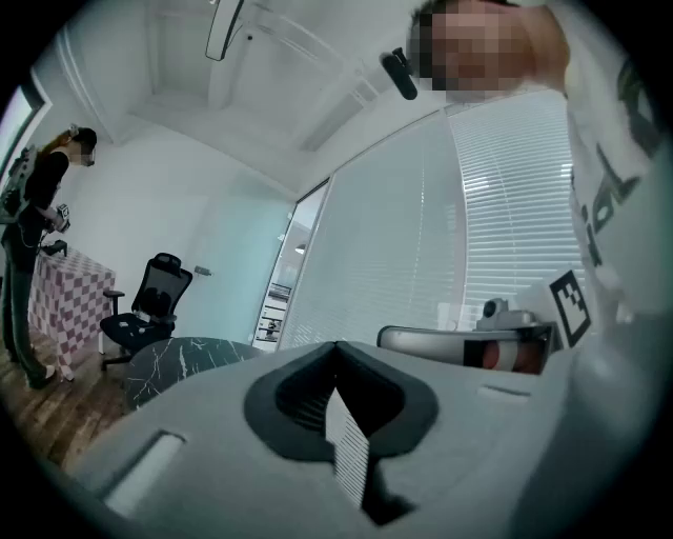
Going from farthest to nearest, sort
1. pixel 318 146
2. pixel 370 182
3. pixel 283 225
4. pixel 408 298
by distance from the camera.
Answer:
pixel 318 146 → pixel 283 225 → pixel 370 182 → pixel 408 298

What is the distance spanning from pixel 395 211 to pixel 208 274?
1.983 metres

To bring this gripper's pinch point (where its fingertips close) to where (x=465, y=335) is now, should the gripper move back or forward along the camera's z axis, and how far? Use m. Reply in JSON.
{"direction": "back", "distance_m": 0.025}

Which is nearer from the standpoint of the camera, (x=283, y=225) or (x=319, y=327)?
(x=319, y=327)

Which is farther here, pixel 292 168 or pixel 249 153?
pixel 292 168

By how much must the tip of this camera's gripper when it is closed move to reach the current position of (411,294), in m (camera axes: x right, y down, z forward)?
(0.281, 0.054, 0.464)

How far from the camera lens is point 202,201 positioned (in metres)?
1.521

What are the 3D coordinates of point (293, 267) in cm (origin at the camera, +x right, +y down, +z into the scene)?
(-79.7, 2.7, 290.4)

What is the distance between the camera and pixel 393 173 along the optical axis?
866mm

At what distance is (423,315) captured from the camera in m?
0.513

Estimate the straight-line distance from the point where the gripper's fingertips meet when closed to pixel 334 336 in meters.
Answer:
0.745

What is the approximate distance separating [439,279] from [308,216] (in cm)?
231.6

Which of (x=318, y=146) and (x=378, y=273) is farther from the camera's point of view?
(x=318, y=146)

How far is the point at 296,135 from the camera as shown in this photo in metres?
2.246

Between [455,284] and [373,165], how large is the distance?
102.0 cm

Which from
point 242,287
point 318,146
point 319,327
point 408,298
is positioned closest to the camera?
point 408,298

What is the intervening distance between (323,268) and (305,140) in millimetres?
2610

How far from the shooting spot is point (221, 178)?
1639 mm

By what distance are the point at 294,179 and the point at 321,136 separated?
0.929 metres

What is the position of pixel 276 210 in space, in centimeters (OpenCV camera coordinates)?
(-86.3, -80.6, 211.5)

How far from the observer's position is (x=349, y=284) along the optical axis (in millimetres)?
845

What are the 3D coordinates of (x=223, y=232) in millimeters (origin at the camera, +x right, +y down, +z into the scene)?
(-1392, -423, 1694)

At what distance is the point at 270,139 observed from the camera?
202.7 centimetres

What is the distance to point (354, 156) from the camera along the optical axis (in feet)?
4.307

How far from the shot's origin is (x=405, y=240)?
67.2 cm

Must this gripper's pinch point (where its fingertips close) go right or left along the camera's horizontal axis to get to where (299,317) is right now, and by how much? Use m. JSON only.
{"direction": "left", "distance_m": 0.279}

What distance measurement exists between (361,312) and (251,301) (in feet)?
5.646
